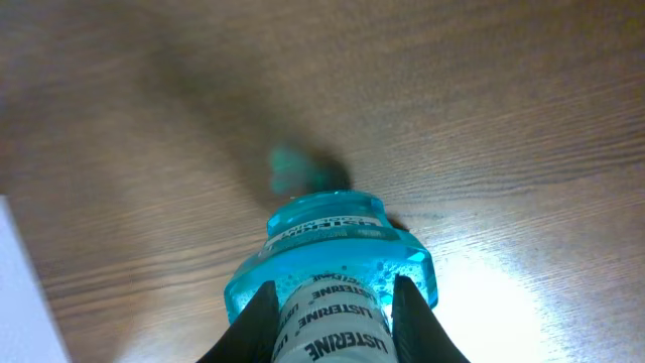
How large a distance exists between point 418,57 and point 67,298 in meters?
0.338

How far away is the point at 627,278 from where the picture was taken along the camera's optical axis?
10.66 inches

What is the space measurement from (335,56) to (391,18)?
0.049 meters

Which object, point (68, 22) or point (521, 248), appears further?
point (521, 248)

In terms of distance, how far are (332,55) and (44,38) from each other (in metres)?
0.208

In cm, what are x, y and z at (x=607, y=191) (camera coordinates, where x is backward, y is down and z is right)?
(-25.9, 0.8, 23.0)

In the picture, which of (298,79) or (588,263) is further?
(588,263)

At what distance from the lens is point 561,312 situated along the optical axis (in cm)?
27.5

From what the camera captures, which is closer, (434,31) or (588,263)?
(434,31)

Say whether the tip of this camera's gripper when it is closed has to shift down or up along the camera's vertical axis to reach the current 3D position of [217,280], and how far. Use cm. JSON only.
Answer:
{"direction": "down", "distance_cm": 4.6}

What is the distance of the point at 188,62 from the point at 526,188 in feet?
0.907

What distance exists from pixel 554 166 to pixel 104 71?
0.351 m

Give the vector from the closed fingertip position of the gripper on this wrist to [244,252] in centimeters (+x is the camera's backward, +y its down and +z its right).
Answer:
(-16.7, 2.3, -6.0)

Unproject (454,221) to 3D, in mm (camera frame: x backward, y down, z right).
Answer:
(-260, 32, 107)

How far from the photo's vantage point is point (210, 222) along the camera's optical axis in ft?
0.844

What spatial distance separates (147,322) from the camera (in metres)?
0.270

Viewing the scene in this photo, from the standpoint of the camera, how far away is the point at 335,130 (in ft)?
0.813

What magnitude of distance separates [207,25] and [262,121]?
0.078m

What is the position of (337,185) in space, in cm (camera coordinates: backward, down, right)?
(-25.4, 0.3, 1.4)

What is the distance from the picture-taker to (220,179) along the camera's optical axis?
0.252 m

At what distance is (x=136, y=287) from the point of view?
265mm

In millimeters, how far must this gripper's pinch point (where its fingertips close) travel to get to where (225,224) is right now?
179

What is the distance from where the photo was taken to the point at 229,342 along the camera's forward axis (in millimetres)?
62

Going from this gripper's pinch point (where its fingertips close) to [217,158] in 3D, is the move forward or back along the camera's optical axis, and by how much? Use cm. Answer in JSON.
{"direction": "forward", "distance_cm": 15.5}

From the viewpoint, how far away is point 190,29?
0.235 meters
